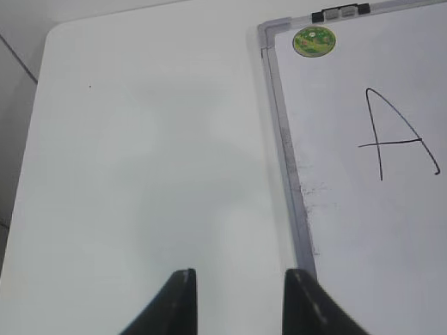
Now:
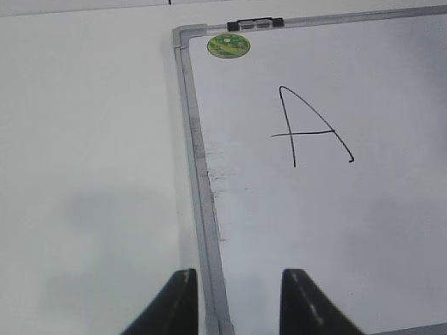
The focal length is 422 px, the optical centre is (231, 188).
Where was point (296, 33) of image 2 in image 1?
[383, 20]
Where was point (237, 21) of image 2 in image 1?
[322, 10]
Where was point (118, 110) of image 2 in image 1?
[215, 121]
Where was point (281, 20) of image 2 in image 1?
[367, 6]
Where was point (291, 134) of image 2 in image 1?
[378, 144]
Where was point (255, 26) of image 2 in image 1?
[340, 15]
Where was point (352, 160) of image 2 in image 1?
[438, 172]
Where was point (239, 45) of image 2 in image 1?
[324, 39]
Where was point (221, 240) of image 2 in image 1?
[315, 254]
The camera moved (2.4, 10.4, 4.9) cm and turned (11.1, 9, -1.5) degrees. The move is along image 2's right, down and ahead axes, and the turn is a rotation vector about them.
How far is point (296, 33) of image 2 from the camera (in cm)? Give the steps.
Same point in image 1: (383, 20)
Lens distortion: small
Corrected for the turn = (383, 20) rotated by (-11.1, -9, 1.5) degrees = (308, 117)
Shift in y = 117 - 33 = 84 px
Pixels from centre = 117 - 188 = -71 px
Depth = (focal length * move down - pixels from centre * move ahead) / shift = (422 * 10.4 - (-71) * 4.9) / 84 = (4388.8 - (-347.9)) / 84 = 4736.7 / 84 = 56.4 cm
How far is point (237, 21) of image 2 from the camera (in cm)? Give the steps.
Same point in image 1: (322, 10)
Lens distortion: small
Corrected for the turn = (322, 10) rotated by (-11.1, -9, 1.5) degrees = (254, 104)
Shift in y = 104 - 21 = 83 px
Pixels from centre = 104 - 188 = -84 px
Depth = (focal length * move down - pixels from centre * move ahead) / shift = (422 * 10.4 - (-84) * 4.9) / 83 = (4388.8 - (-411.6)) / 83 = 4800.4 / 83 = 57.8 cm
